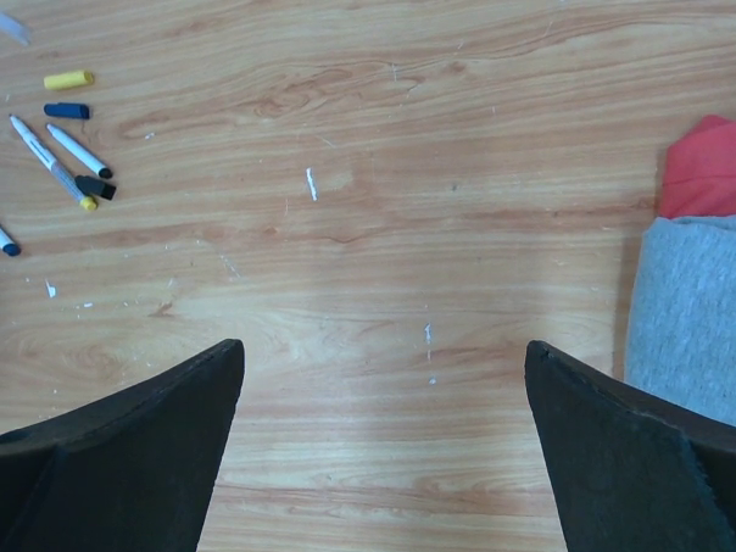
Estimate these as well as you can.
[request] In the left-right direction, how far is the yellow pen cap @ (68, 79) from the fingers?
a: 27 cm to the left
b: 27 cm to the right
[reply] a
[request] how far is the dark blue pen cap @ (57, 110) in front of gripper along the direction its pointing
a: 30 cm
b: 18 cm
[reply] a
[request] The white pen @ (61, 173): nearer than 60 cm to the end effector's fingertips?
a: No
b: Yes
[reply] b
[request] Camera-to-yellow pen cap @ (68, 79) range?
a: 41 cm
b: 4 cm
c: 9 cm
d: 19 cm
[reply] a
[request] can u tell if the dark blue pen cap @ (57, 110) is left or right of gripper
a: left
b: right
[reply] a
